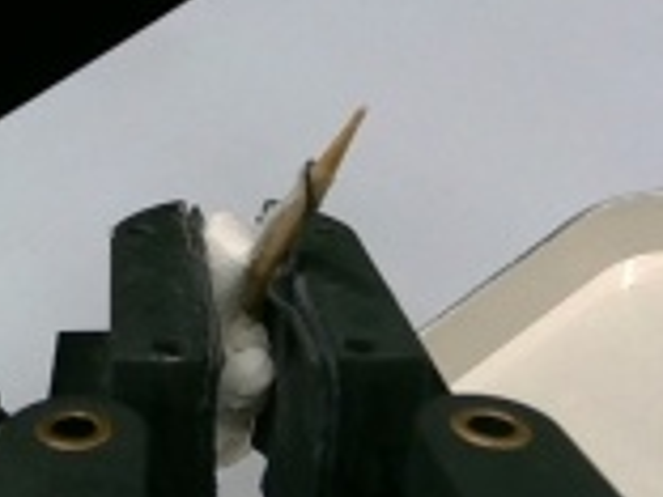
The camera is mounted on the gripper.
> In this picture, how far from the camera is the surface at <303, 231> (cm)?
10.5 cm
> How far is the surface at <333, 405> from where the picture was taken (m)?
0.078 m
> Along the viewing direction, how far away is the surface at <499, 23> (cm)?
40.8 cm
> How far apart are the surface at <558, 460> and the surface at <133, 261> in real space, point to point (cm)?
4.4 cm
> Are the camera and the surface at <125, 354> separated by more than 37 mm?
Yes
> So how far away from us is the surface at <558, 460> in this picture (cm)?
7.0 cm
